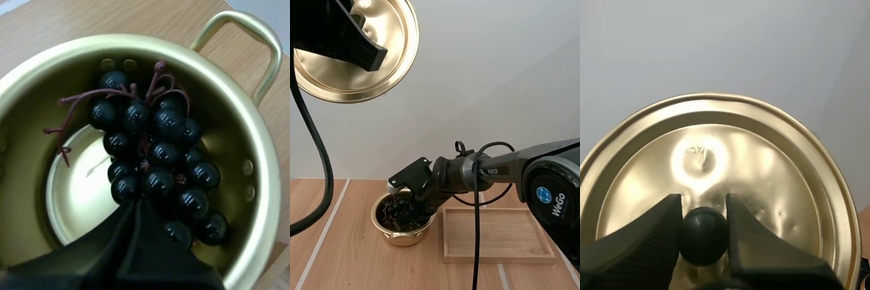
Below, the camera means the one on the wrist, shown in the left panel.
Is the grapes near [162, 157] more distant from the camera than 7 cm? Yes or no?
yes
Say whether pixel [107, 58] sits closer to the lens than the pot near [259, 175] does. Yes or no?
no
Pixel [198, 76] — depth, in centimetres? Answer in a sentence.
From where the picture was taken, pixel [198, 76] is about 13.2 cm away.
is pixel [19, 115] further away than 18 cm from cam
Yes or no?
no
Camera distance of pixel [246, 138], in centimetres? Answer in a sentence.
The range from the camera to pixel [246, 138] is 12.3 cm.
Which of these is closer to the viewer: pixel [198, 92] or pixel [87, 194]? Answer in a sentence.
In the comparison between pixel [198, 92] and pixel [87, 194], the closer to the camera is pixel [198, 92].
I want to know how far pixel [138, 120] is from the camera. Answer in centimetres. Answer in a sentence.
The camera is separated from pixel [138, 120] by 13.1 cm.
